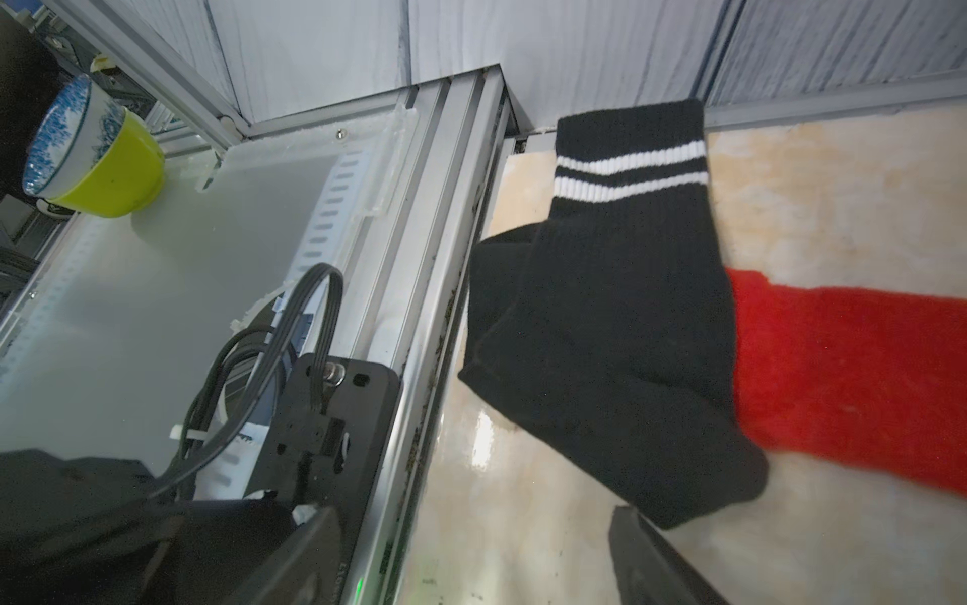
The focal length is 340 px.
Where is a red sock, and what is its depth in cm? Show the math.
Location: (851, 368)
Opposite edges: (837, 460), (860, 288)
Apparent span = √((860 - 837)² + (460 - 288)²) = 174 px
True span ≈ 5.6 cm
Depth = focal length · true span / apparent span = 340 · 5.6 / 174 = 10.9 cm
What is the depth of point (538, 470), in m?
0.143
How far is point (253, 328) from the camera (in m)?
0.225
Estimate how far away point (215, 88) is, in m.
0.336
